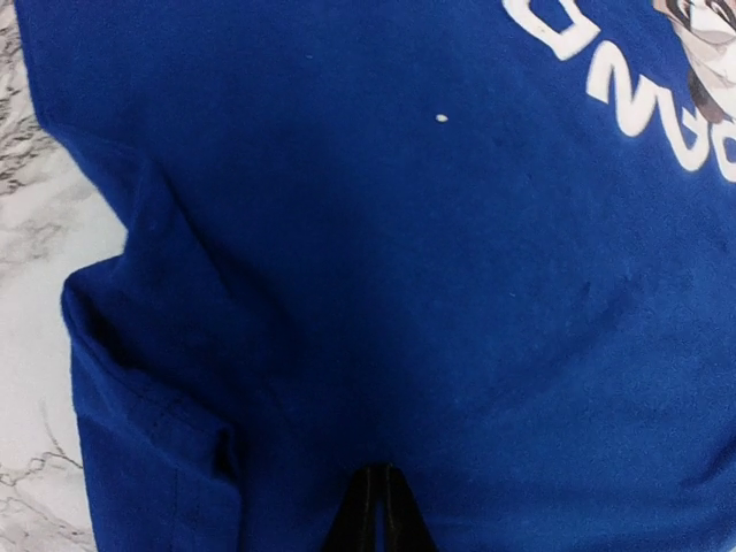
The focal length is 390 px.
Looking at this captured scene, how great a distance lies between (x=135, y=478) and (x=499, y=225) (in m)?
0.119

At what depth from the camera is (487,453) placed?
9.2 centimetres

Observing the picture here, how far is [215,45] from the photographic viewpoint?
80mm

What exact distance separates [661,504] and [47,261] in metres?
0.217

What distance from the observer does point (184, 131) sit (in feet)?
0.268

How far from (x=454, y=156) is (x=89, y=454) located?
0.129 m

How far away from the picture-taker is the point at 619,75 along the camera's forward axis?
9.1 centimetres

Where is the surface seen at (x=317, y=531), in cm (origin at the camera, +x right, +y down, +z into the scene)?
(-1.6, 6.8, 9.1)

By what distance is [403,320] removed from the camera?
9.0 centimetres

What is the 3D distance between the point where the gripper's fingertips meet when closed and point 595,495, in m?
0.070

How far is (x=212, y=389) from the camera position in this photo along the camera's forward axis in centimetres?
8.7

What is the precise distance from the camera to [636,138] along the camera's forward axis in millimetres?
94

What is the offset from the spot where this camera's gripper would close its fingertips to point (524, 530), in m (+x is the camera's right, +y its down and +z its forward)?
(0.044, 0.022, 0.003)

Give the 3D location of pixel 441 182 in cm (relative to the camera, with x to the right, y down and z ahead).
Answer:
(1.6, -2.4, 8.9)

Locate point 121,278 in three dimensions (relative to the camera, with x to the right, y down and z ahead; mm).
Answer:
(-61, -1, 80)

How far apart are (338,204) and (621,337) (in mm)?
86

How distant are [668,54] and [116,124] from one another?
0.173 metres

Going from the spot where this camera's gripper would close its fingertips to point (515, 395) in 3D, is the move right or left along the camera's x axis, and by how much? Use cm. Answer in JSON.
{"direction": "right", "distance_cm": 3.5}

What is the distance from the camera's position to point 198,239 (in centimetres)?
8.4

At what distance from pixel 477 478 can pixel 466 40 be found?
115 mm

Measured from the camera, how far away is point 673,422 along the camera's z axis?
0.099 meters

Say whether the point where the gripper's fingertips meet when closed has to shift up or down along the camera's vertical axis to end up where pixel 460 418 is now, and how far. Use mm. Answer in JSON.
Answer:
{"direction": "up", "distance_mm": 20}
